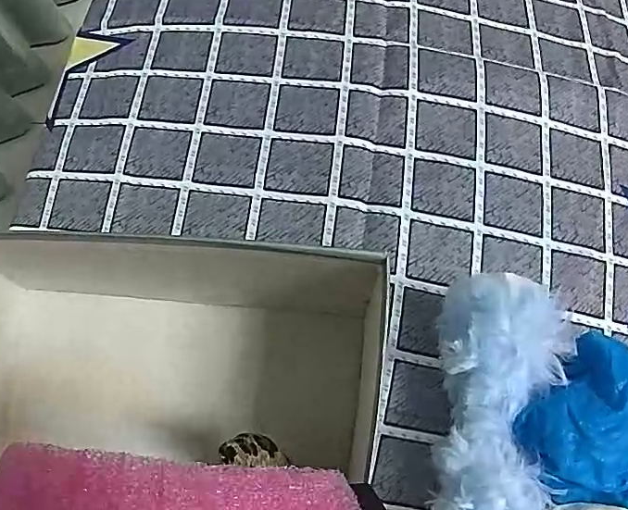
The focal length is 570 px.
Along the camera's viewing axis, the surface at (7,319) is 29.3 centimeters out.
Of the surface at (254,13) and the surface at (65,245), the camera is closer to the surface at (65,245).
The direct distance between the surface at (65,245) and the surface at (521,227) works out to 24.4 centimeters.
